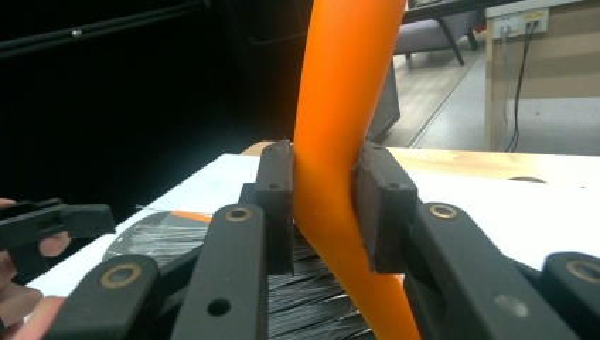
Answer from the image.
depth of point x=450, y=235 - 63 mm
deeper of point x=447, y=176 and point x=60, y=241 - point x=447, y=176
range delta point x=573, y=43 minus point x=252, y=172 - 531 mm
